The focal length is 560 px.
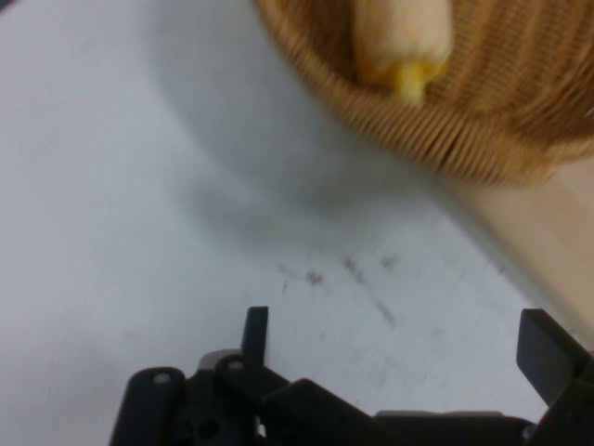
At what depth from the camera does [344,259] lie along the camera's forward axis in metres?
0.323

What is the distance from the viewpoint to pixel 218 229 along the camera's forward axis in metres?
0.326

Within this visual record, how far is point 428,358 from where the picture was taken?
0.313 meters

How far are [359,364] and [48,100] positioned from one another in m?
0.241

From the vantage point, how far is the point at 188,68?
345mm

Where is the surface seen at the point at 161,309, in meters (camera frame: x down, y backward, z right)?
(0.049, -0.317, -0.076)

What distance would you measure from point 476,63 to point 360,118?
0.105 meters

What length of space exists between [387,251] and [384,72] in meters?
0.102

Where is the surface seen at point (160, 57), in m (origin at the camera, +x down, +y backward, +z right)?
(-0.101, -0.347, -0.084)

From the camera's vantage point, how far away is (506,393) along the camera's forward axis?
12.18 inches

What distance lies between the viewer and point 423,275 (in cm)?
32.1

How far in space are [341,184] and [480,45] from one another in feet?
0.357

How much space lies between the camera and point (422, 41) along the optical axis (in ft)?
0.874

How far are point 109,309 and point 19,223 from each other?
73 millimetres

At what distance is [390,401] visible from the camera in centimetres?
30.8

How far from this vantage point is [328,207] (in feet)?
1.078

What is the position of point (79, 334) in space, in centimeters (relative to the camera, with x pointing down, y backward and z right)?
(6.2, -31.4, -12.1)

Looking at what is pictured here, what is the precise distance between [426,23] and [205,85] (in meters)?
0.140
